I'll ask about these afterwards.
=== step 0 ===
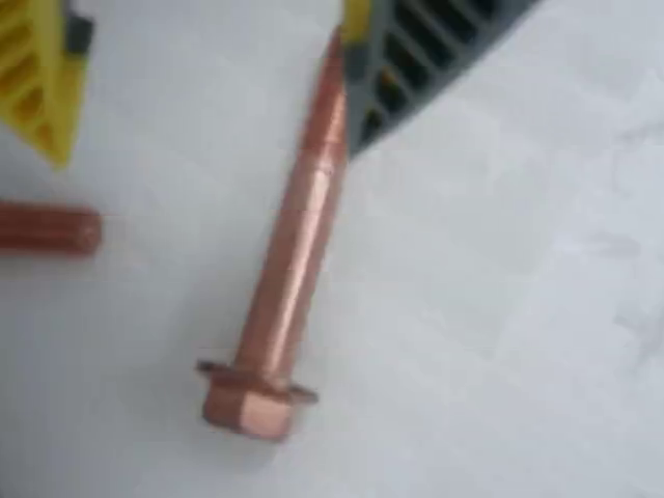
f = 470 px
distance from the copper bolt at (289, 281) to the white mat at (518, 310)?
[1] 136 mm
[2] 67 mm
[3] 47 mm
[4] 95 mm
4
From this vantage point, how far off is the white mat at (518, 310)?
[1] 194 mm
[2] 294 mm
1
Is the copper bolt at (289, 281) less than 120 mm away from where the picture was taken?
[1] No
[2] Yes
1
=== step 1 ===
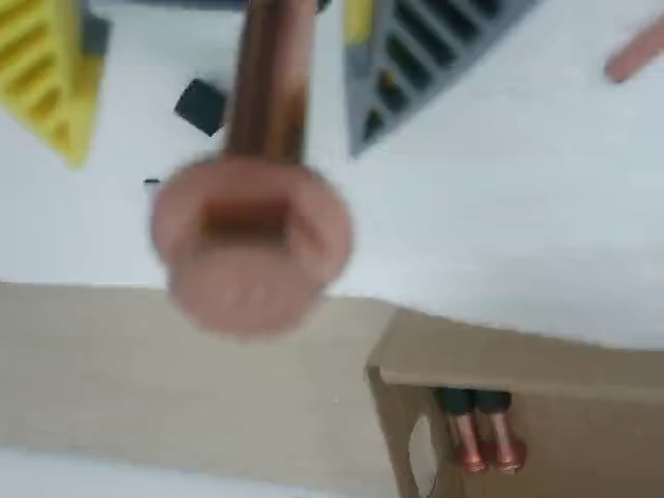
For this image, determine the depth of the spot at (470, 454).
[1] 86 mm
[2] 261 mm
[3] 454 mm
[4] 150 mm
2
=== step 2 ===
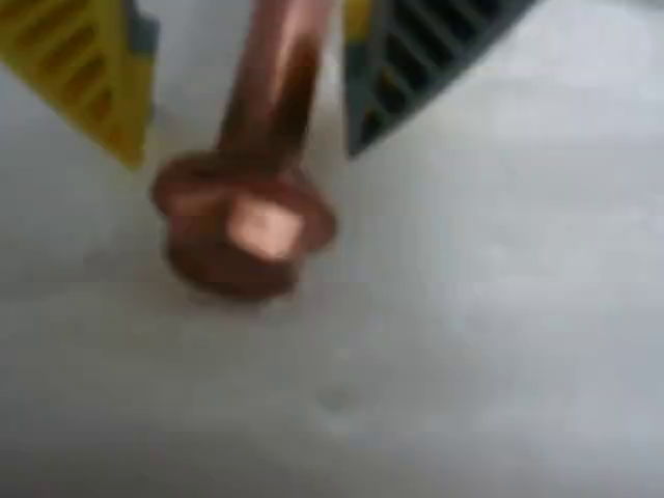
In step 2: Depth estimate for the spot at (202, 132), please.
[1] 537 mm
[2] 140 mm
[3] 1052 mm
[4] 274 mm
2
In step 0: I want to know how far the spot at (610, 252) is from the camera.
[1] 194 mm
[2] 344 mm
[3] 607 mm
1
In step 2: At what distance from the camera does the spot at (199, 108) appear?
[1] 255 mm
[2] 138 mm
2
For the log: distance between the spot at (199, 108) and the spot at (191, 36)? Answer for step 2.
20 mm
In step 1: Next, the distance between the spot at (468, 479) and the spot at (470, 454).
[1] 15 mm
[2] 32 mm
2
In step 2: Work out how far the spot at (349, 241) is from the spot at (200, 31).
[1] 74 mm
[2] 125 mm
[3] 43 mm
1
